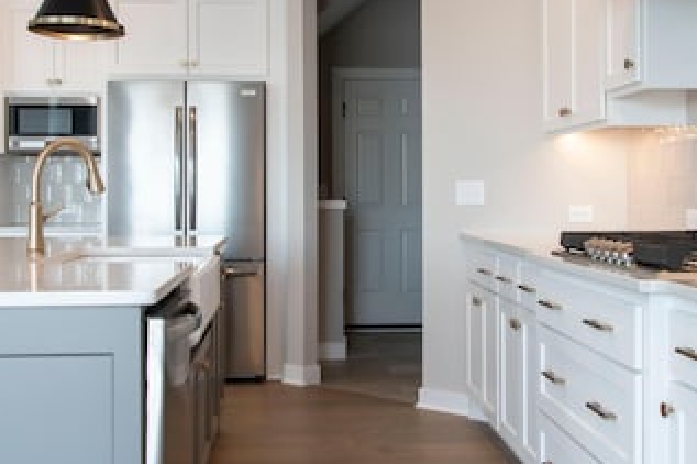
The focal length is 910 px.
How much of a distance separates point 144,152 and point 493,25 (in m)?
2.20

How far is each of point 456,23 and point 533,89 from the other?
546mm

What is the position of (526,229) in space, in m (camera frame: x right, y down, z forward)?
(0.88, -0.01, 4.48)

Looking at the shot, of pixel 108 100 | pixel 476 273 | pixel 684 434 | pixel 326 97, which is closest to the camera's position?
pixel 684 434

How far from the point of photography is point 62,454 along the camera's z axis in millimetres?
2053

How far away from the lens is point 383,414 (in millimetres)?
4627

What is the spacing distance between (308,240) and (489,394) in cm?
187

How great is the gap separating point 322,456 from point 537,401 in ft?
3.78

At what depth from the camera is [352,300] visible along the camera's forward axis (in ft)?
24.1

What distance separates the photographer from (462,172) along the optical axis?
4.60 meters

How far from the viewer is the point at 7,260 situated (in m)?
2.87

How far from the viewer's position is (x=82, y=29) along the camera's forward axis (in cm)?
375

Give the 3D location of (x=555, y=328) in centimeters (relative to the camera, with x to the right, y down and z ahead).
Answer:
(65, 30, 287)

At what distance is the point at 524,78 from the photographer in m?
4.47

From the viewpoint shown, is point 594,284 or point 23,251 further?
point 23,251

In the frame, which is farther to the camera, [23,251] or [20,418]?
[23,251]

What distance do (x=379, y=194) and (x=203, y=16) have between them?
7.70ft

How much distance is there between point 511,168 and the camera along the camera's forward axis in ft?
14.8

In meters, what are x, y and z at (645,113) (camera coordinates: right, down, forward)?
(1.11, -0.44, 3.35)

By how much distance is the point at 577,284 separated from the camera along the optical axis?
260 centimetres

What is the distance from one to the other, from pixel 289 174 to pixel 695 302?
368cm

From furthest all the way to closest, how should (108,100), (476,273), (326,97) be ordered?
(326,97)
(108,100)
(476,273)

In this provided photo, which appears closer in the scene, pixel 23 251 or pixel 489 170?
pixel 23 251
